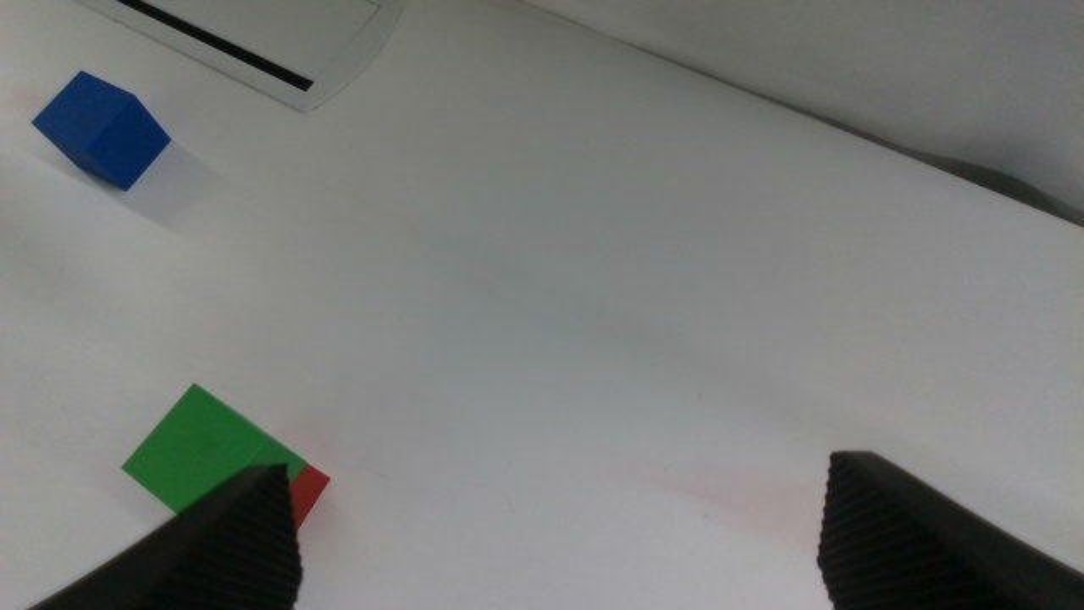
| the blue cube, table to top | 0.052 metres |
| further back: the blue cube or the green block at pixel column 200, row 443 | The blue cube |
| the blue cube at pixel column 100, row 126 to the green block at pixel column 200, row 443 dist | 0.239 metres |
